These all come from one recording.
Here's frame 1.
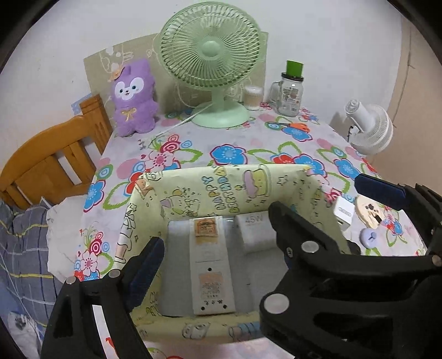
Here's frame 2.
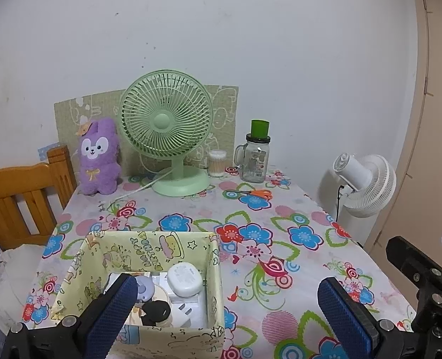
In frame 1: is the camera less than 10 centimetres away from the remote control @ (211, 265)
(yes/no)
No
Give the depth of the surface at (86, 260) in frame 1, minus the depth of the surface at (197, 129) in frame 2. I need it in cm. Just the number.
-28.7
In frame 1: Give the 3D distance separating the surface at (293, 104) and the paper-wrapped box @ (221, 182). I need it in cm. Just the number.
43.7
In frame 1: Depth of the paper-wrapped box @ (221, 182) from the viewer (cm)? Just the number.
18.3
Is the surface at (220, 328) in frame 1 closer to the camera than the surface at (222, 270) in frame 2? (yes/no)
Yes
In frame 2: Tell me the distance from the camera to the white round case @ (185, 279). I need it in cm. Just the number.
26.8
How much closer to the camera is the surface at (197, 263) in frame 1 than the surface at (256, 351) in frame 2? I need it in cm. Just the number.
4.0
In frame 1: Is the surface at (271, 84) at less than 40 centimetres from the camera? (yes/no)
No
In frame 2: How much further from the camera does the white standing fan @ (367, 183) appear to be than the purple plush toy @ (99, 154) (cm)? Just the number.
19.4
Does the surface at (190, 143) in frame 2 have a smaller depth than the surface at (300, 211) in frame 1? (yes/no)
No
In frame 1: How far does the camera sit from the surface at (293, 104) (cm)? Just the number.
44.8
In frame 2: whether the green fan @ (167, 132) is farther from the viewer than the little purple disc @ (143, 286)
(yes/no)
Yes
